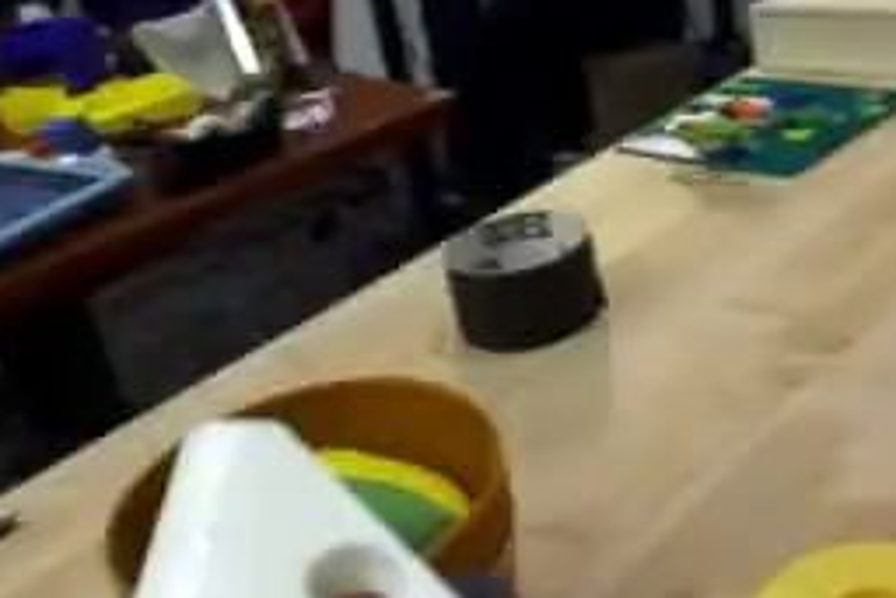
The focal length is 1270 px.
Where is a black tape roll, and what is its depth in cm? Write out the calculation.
Location: (519, 260)
Endpoints: (452, 298), (594, 263)
Apparent span = sqrt((594 - 452)^2 + (298 - 263)^2) = 146 px
Actual span ≈ 8.1 cm
Depth = focal length * actual span / apparent span = 1270 * 8.1 / 146 = 70.5 cm
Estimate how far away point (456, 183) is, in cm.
301.8
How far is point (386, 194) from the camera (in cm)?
369.6
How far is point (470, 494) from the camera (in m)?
0.476
